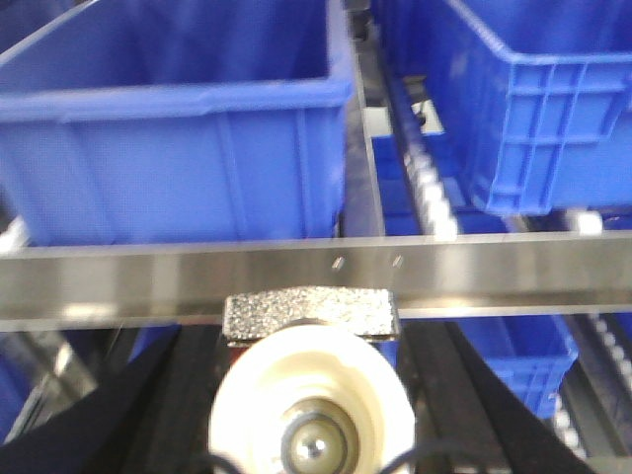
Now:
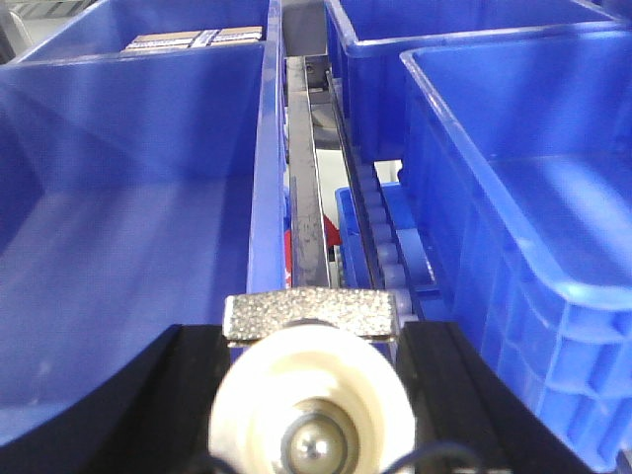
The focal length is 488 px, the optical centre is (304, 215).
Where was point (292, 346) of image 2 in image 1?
moved
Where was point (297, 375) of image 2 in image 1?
moved
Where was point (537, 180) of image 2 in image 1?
hidden
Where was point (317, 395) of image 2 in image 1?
moved
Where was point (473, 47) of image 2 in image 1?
out of view
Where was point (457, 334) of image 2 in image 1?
on the gripper
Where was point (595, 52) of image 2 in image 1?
out of view
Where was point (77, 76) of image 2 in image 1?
out of view
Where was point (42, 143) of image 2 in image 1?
[154, 44]
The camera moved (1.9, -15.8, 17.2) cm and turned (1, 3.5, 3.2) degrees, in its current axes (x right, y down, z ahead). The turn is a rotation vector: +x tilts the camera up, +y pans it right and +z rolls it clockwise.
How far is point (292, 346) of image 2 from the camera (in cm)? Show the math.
In image 1: it moved, so can't triangulate
Depth ≈ 9.8 cm
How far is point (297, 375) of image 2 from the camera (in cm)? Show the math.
In image 1: it moved, so can't triangulate
Depth ≈ 9.7 cm
